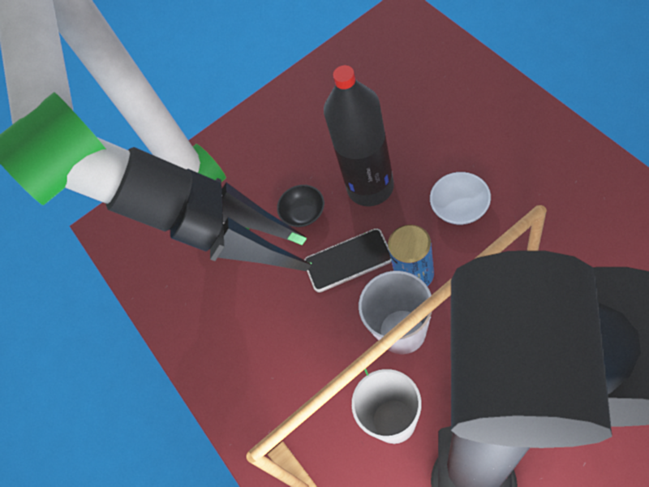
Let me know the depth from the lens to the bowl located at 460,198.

120.3 cm, roughly.

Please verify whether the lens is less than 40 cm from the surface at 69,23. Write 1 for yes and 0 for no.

0

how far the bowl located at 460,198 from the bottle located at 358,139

Somewhere around 25.5 cm.

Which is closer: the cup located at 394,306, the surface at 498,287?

The surface at 498,287, it seems.

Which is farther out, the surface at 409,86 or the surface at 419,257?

The more distant is the surface at 409,86.

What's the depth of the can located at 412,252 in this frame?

Estimated at 104.3 cm.

